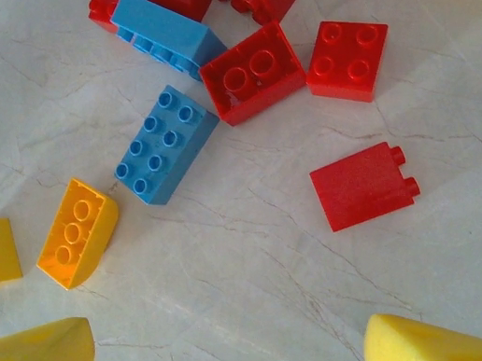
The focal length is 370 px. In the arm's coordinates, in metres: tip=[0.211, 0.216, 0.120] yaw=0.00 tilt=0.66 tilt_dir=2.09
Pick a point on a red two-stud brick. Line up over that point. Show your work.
Red two-stud brick: at (251, 72)
Where the gripper would land: (301, 281)
Offset right in the image ≈ -0.019 m
Offset up in the image ≈ 0.110 m
Image right, in the arm's axes = (cos(yaw), sin(yaw)) = (cos(0.00), sin(0.00)) = (1.000, 0.000)
Image up, in the arm's axes = (-sin(yaw), cos(yaw)) = (0.000, 1.000)
Move = offset right * image right + offset up * image up = -0.019 * (1.000, 0.000) + 0.110 * (0.000, 1.000) = (-0.019, 0.110) m
New position = tip + move = (0.211, 0.216) + (-0.019, 0.110) = (0.192, 0.326) m
Distance to move = sqrt((-0.019)^2 + 0.110^2) = 0.112 m
Lined up already (within 0.02 m)? 0.112 >= 0.02, so no
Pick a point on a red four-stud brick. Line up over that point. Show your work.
Red four-stud brick: at (346, 59)
Where the gripper would land: (301, 281)
Offset right in the image ≈ 0.028 m
Offset up in the image ≈ 0.107 m
Image right, in the arm's axes = (cos(yaw), sin(yaw)) = (cos(0.00), sin(0.00)) = (1.000, 0.000)
Image up, in the arm's axes = (-sin(yaw), cos(yaw)) = (0.000, 1.000)
Move = offset right * image right + offset up * image up = 0.028 * (1.000, 0.000) + 0.107 * (0.000, 1.000) = (0.028, 0.107) m
New position = tip + move = (0.211, 0.216) + (0.028, 0.107) = (0.239, 0.323) m
Distance to move = sqrt(0.028^2 + 0.107^2) = 0.111 m
Lined up already (within 0.02 m)? 0.111 >= 0.02, so no
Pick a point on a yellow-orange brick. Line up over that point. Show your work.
Yellow-orange brick: at (77, 233)
Where the gripper would land: (301, 281)
Offset right in the image ≈ -0.139 m
Offset up in the image ≈ 0.027 m
Image right, in the arm's axes = (cos(yaw), sin(yaw)) = (cos(0.00), sin(0.00)) = (1.000, 0.000)
Image up, in the arm's axes = (-sin(yaw), cos(yaw)) = (0.000, 1.000)
Move = offset right * image right + offset up * image up = -0.139 * (1.000, 0.000) + 0.027 * (0.000, 1.000) = (-0.139, 0.027) m
New position = tip + move = (0.211, 0.216) + (-0.139, 0.027) = (0.072, 0.243) m
Distance to move = sqrt((-0.139)^2 + 0.027^2) = 0.142 m
Lined up already (within 0.02 m)? 0.142 >= 0.02, so no
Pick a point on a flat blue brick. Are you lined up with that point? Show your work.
Flat blue brick: at (166, 145)
Where the gripper would land: (301, 281)
Offset right in the image ≈ -0.067 m
Offset up in the image ≈ 0.075 m
Image right, in the arm's axes = (cos(yaw), sin(yaw)) = (cos(0.00), sin(0.00)) = (1.000, 0.000)
Image up, in the arm's axes = (-sin(yaw), cos(yaw)) = (0.000, 1.000)
Move = offset right * image right + offset up * image up = -0.067 * (1.000, 0.000) + 0.075 * (0.000, 1.000) = (-0.067, 0.075) m
New position = tip + move = (0.211, 0.216) + (-0.067, 0.075) = (0.144, 0.291) m
Distance to move = sqrt((-0.067)^2 + 0.075^2) = 0.101 m
Lined up (within 0.02 m)? 0.101 >= 0.02, so no
